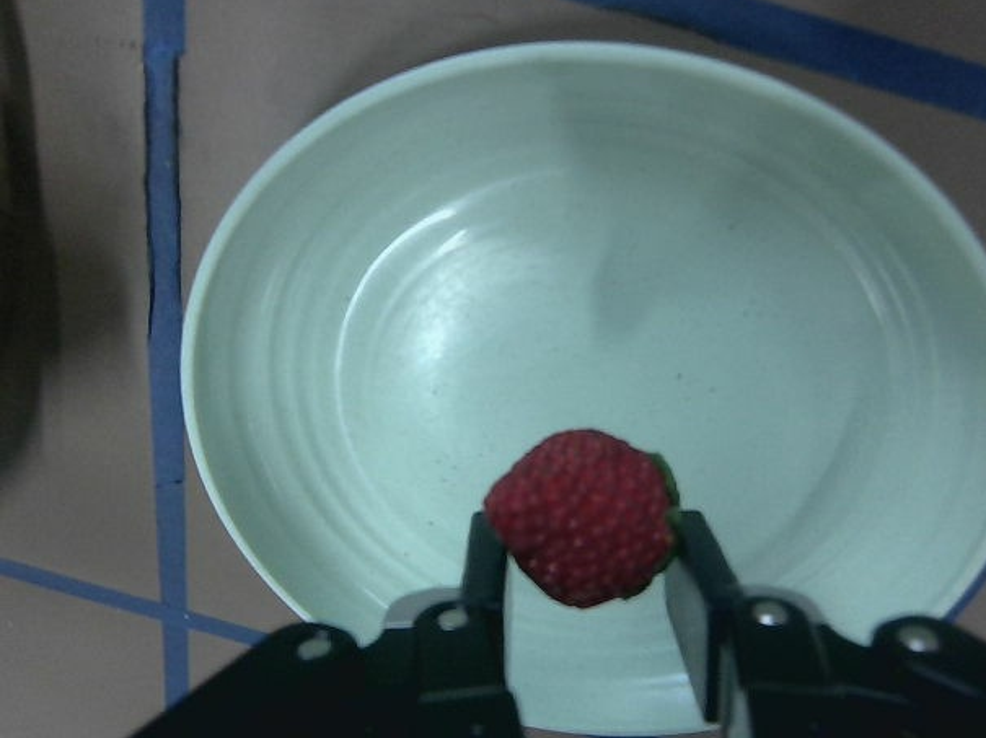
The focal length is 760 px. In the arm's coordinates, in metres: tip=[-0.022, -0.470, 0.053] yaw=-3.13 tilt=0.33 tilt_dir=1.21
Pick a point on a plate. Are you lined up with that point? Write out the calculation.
Plate: at (519, 243)
Spot straight below the gripper: (604, 427)
Gap right in the picture ~ -0.020 m
Gap up in the picture ~ 0.051 m
Picture right, in the arm's axes = (cos(yaw), sin(yaw)) = (cos(-3.13), sin(-3.13)) = (-1.000, -0.012)
Picture up, in the arm's axes = (-sin(yaw), cos(yaw)) = (0.012, -1.000)
Move = gap right * picture right + gap up * picture up = -0.020 * (-1.000, -0.012) + 0.051 * (0.012, -1.000) = (0.021, -0.051) m
Target = tip + move = (-0.022, -0.470) + (0.021, -0.051) = (-0.001, -0.521) m
Distance to move = sqrt(0.021**2 + (-0.051)**2) = 0.055 m
Lined up (within 0.02 m)? 0.055 >= 0.02, so no
